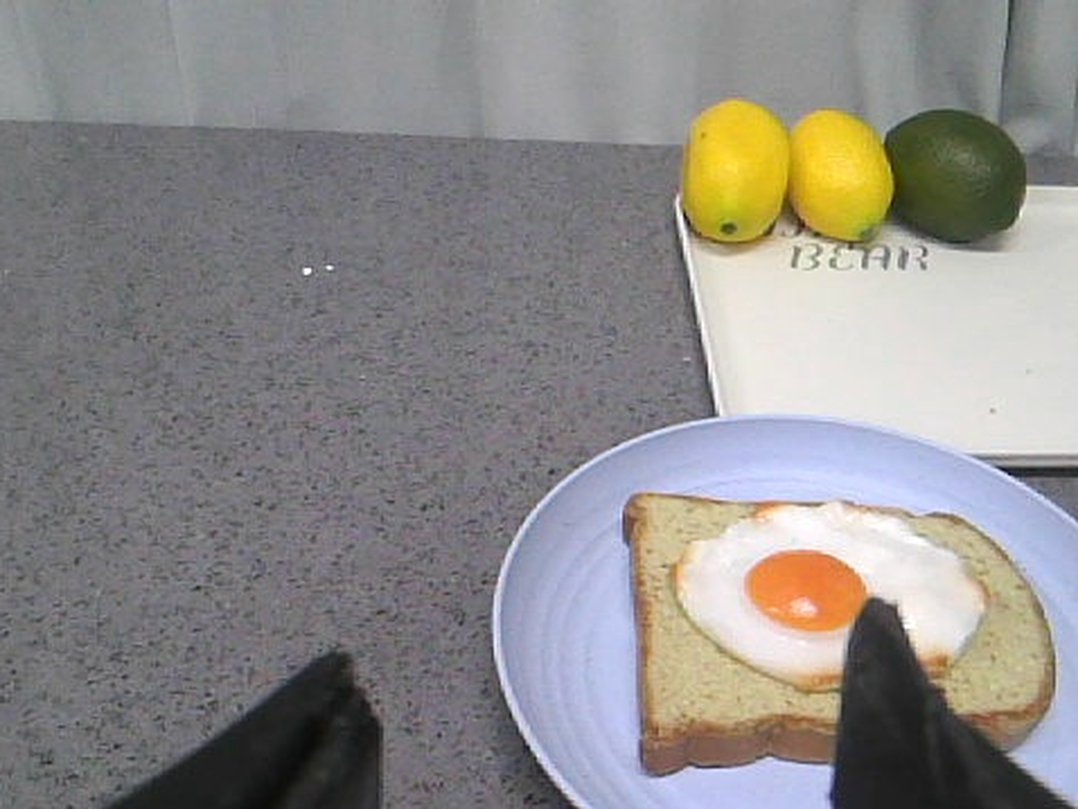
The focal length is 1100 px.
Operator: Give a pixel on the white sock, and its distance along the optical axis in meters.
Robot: not in view
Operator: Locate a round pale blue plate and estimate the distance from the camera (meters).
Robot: (x=585, y=677), 0.374m
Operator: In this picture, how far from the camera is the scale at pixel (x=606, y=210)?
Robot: scale not found
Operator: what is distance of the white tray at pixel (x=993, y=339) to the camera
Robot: 0.569m
